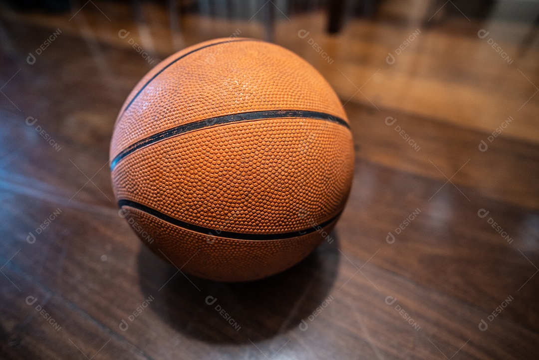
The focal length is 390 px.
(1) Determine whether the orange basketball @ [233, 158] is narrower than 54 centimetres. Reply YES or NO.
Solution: YES
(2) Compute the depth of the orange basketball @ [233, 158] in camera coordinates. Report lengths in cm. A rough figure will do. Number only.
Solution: 35
